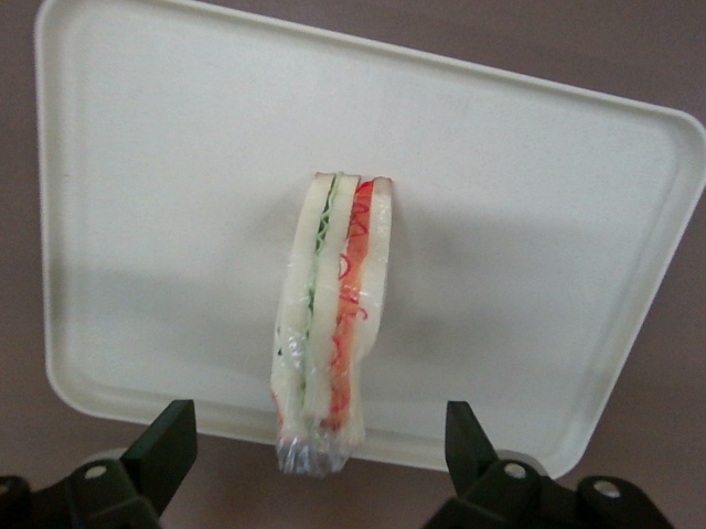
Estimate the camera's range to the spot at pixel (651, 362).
0.297m.
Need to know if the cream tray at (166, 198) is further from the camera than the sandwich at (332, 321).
Yes.
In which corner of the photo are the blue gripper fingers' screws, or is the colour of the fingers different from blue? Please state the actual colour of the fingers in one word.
Black
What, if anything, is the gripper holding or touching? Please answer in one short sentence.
The gripper is not visibly holding or touching anything.
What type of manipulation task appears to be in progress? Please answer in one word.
Picking
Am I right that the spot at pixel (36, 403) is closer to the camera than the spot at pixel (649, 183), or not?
No.
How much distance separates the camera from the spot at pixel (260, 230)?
0.267m.
